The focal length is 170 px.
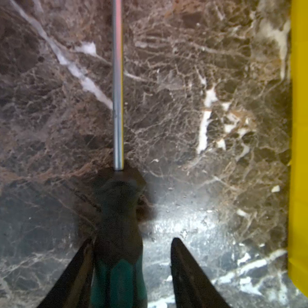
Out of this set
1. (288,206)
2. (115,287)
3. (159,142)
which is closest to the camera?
(115,287)

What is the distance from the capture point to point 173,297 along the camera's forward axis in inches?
4.96

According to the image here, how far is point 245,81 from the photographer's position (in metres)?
0.118

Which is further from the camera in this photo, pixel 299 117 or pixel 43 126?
pixel 299 117

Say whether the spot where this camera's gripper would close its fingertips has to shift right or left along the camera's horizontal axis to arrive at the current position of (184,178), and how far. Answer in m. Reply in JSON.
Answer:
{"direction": "right", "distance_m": 0.031}

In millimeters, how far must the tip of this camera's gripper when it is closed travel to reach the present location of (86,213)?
35

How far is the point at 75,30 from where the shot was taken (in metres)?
0.091

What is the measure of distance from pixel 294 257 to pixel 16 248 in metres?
0.188

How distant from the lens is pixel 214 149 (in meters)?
0.119

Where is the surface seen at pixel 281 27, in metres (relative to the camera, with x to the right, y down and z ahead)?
(0.079, -0.075, 0.118)

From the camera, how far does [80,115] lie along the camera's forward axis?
0.097 metres

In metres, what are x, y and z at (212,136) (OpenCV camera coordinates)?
(0.037, -0.011, 0.117)

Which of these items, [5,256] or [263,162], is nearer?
[5,256]

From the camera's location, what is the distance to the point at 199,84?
11.1 cm

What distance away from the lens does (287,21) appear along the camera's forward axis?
0.389 ft

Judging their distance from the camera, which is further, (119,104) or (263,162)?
(263,162)

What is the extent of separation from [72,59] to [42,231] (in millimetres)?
99

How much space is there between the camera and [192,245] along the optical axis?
124 millimetres

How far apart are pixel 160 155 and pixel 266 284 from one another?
0.405ft

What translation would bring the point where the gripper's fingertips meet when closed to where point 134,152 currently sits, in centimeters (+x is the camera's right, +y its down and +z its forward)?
(-0.1, -4.9, 1.2)

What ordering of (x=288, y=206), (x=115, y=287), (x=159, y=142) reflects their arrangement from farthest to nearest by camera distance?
(x=288, y=206)
(x=159, y=142)
(x=115, y=287)

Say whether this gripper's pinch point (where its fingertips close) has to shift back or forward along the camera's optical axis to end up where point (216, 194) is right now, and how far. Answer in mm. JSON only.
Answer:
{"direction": "forward", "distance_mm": 28}

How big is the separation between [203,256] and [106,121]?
110 mm

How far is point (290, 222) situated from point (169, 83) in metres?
0.126

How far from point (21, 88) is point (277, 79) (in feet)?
0.519

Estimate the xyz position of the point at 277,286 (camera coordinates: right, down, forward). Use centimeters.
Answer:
(9.2, 9.3, 14.4)

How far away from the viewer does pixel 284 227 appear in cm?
13.8
